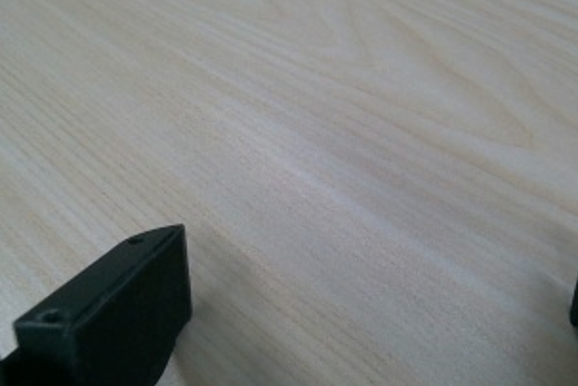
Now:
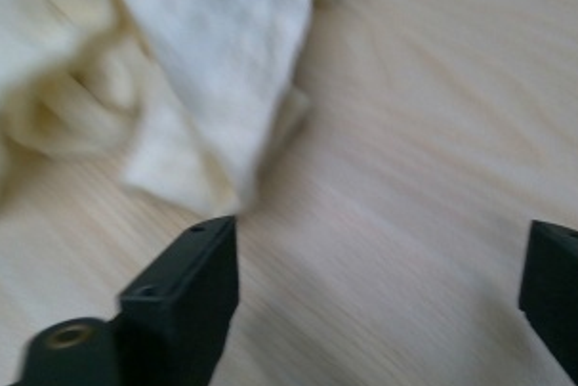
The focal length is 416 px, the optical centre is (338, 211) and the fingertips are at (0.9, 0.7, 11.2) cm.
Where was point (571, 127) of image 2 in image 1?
[566, 107]
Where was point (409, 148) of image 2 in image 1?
[389, 129]
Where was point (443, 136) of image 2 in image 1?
[427, 117]
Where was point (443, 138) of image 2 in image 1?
[427, 119]
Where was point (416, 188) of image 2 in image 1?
[397, 172]
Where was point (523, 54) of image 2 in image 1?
[512, 30]
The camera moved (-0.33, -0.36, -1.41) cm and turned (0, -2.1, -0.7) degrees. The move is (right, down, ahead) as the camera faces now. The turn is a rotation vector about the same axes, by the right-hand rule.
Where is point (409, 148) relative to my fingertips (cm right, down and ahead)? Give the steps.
Same point in image 1: (389, 129)
Lens distortion: small
Corrected for the turn = (389, 129) rotated by (0, 2.1, 0.7) degrees = (406, 129)
Disparity in y = 129 - 148 = -19 px
Pixels from centre = 129 - 211 = -82 px
Depth = (focal length * move down - pixels from centre * move ahead) / disparity = (416 * (-0.36) - (-82) * (-1.41)) / (-19) = (-149.76 - 115.62) / (-19) = -265.38 / (-19) = 14.0 cm
Right of the camera = (x - centre x) * depth / focal length = (409 - 338) * 14.0 / 416 = 2.4 cm
Down from the camera = (y - centre y) * depth / focal length = (148 - 211) * 14.0 / 416 = -2.1 cm
Offset = (right, down, depth) - fingertips = (2.4, -2.1, 14.0) - (0.9, 0.7, 11.2) = (1.5, -2.8, 2.8) cm
Between the fingers? no
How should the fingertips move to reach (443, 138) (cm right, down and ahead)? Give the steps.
Same point in image 1: (427, 119)
Lens distortion: small
Corrected for the turn = (427, 119) rotated by (0, 2.1, 0.7) degrees = (444, 119)
Disparity in y = 119 - 138 = -19 px
Pixels from centre = 119 - 211 = -92 px
Depth = (focal length * move down - pixels from centre * move ahead) / disparity = (416 * (-0.36) - (-92) * (-1.41)) / (-19) = (-149.76 - 129.72) / (-19) = -279.48 / (-19) = 14.7 cm
Right of the camera = (x - centre x) * depth / focal length = (443 - 338) * 14.7 / 416 = 3.7 cm
Down from the camera = (y - centre y) * depth / focal length = (138 - 211) * 14.7 / 416 = -2.6 cm
Offset = (right, down, depth) - fingertips = (3.7, -2.6, 14.7) - (0.9, 0.7, 11.2) = (2.8, -3.3, 3.5) cm
Between the fingers? no
